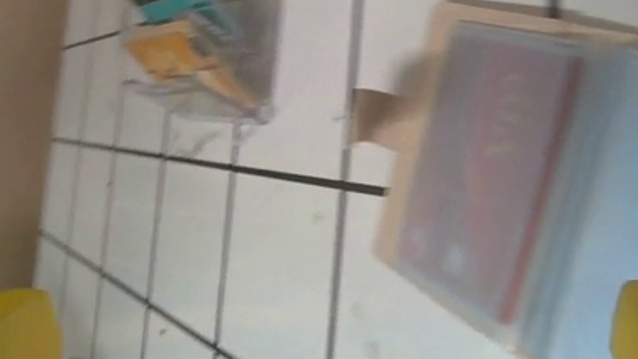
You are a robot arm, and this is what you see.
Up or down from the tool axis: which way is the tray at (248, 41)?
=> down
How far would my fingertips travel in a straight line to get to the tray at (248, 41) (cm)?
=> 25.0 centimeters
